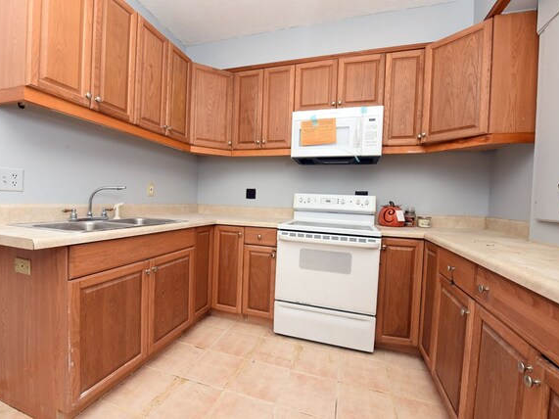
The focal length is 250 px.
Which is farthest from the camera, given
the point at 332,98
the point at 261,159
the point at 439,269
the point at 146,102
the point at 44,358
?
the point at 261,159

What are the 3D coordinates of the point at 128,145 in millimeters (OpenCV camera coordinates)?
(-1171, -496, 1943)

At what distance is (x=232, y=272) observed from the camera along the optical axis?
207cm

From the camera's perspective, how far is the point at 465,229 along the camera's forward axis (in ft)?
6.49

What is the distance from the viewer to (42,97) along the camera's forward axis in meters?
1.16

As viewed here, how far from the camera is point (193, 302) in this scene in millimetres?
1858

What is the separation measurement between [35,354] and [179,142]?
1.59 metres

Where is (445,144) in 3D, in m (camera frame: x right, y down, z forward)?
(1.18, -0.46, 1.83)

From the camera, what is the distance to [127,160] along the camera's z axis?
1937mm

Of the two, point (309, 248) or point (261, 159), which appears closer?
point (309, 248)

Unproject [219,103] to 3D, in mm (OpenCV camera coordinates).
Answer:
(-550, -971, 2311)

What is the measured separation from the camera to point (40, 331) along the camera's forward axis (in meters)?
1.07

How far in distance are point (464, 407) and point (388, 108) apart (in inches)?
72.6

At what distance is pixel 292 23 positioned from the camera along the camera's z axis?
2.31m

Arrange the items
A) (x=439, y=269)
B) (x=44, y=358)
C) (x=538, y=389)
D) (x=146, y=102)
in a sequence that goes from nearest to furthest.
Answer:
(x=538, y=389) → (x=44, y=358) → (x=439, y=269) → (x=146, y=102)

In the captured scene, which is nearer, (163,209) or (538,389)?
(538,389)

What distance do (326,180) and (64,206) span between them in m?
1.96

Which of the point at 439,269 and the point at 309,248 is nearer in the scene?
the point at 439,269

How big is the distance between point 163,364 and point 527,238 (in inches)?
89.3

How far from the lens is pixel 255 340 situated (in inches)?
73.4

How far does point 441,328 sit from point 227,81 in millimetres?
2452

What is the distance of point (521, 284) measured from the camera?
0.74 meters

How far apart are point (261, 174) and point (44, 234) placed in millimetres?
1817
